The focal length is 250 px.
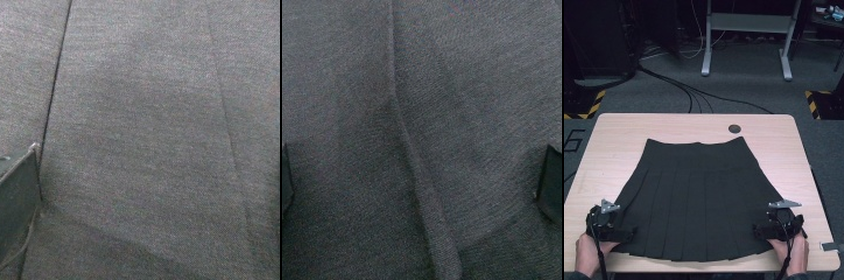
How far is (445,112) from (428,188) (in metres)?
0.031

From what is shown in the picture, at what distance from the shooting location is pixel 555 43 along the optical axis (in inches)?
4.74

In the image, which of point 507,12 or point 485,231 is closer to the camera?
point 485,231

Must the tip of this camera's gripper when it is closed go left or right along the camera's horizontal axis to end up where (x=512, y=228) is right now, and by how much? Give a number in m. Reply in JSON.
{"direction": "right", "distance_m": 0.036}

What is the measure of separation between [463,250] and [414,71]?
73 millimetres

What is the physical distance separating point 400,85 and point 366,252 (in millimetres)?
66

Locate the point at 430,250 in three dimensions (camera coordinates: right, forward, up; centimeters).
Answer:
(0.3, 9.1, -3.9)

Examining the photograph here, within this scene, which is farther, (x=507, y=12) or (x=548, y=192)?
(x=507, y=12)

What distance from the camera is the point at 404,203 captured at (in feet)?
0.310

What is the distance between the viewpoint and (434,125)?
0.102 metres

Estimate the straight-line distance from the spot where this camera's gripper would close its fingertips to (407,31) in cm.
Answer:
5.8

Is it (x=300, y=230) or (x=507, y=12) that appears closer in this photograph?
(x=300, y=230)

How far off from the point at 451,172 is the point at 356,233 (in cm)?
4.3

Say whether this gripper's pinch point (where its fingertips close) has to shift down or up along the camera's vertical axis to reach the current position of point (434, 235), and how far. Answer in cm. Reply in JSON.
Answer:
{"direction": "down", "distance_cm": 2.8}

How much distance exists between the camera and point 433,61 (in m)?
0.110

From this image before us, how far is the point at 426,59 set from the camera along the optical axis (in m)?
0.111

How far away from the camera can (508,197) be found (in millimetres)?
99

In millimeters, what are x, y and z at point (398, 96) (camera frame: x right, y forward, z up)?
(-10, 104, 18)

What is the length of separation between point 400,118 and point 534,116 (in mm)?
54

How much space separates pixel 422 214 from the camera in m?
0.094

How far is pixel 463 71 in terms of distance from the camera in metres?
0.110

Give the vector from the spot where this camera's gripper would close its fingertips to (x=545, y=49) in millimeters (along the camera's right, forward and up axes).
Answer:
(57, 5, 46)

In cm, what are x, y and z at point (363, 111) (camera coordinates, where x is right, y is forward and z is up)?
(-2.4, 10.1, 1.2)

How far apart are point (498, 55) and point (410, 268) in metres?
0.094

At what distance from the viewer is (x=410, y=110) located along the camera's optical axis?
103 millimetres
